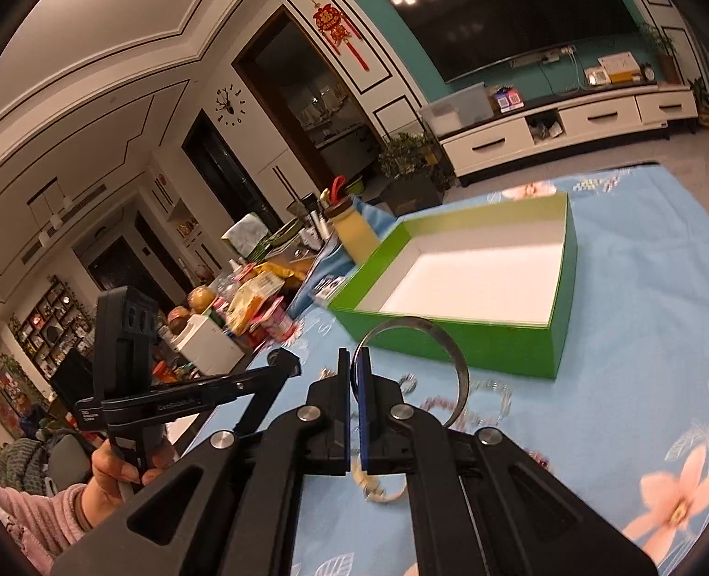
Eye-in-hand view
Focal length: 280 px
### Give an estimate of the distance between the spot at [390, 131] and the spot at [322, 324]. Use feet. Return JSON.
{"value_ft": 6.7}

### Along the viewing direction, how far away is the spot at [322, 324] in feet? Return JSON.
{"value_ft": 1.6}

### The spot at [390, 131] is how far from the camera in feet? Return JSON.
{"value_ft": 6.6}

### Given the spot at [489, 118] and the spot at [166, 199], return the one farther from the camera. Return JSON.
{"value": "spot at [166, 199]"}

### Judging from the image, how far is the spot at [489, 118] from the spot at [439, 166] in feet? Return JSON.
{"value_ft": 1.8}

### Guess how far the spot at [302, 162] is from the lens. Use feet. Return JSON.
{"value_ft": 8.6}

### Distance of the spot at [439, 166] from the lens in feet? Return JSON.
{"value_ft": 6.2}

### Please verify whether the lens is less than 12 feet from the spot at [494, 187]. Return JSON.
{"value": true}

